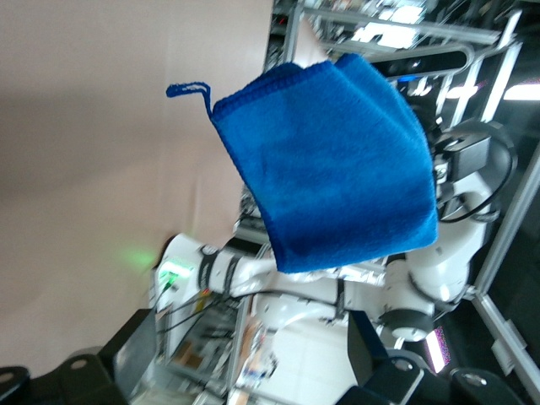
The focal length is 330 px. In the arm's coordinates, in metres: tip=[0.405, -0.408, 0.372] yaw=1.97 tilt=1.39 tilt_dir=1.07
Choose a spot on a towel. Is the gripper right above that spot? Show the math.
Towel: pixel (325, 143)
Going straight down, the gripper lands: left of the image
Offset right in the image ~ 0.118 m
Offset up in the image ~ 0.018 m
Image right, in the arm's axes = (cos(yaw), sin(yaw)) = (cos(1.97), sin(1.97)) = (-0.389, 0.921)
Image up, in the arm's axes = (-sin(yaw), cos(yaw)) = (-0.921, -0.389)
Move = offset right * image right + offset up * image up = 0.118 * (-0.389, 0.921) + 0.018 * (-0.921, -0.389) = (-0.062, 0.102) m
Goal = tip + move = (0.405, -0.408) + (-0.062, 0.102) = (0.343, -0.306) m
Distance to move = sqrt((-0.062)**2 + 0.102**2) = 0.119 m
Lined up (within 0.02 m)? 0.119 >= 0.02, so no
